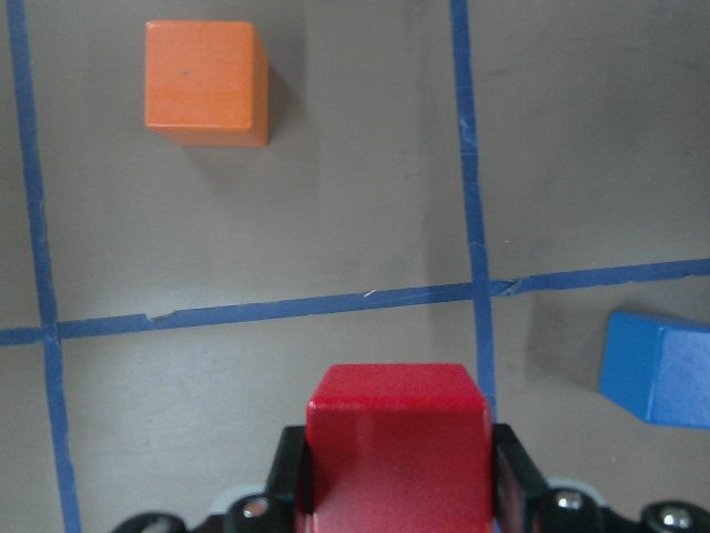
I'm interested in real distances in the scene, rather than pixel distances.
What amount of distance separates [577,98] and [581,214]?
0.213 feet

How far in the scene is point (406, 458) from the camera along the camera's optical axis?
5.61 inches

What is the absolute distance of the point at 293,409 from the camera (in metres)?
0.295

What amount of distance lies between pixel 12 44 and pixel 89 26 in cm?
4.3

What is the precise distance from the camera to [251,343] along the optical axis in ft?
0.959

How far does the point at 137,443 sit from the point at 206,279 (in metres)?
0.103

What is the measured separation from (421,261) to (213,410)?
0.145 metres

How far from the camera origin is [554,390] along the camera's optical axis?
297mm

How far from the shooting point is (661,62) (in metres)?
0.287

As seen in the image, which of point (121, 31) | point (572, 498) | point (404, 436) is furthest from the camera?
point (121, 31)

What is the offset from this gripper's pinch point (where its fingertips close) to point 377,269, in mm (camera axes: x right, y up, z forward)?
(0, 56, 131)

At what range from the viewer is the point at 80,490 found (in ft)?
0.969

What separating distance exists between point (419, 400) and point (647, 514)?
2.32 inches

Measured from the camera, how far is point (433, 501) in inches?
5.61

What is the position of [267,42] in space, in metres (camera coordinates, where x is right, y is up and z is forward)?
(-0.049, 0.122, 0.282)

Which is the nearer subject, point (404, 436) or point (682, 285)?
point (404, 436)

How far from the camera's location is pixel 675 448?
301 millimetres

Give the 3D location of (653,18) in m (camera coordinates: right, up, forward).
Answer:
(0.165, 0.138, 0.285)

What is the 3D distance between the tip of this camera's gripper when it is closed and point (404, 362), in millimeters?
135

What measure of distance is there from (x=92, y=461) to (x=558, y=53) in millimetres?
349

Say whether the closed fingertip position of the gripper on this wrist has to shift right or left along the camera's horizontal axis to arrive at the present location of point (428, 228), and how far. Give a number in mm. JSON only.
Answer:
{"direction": "right", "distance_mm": 28}

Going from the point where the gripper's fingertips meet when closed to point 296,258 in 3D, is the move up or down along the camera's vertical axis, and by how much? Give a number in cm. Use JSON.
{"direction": "up", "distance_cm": 6.2}

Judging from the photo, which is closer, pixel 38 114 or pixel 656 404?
pixel 656 404

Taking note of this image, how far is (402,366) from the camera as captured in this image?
18.0 centimetres

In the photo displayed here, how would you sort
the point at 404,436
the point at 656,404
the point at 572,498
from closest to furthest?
the point at 572,498, the point at 404,436, the point at 656,404

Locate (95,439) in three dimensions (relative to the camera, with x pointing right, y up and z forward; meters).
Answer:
(-0.149, -0.099, 0.294)
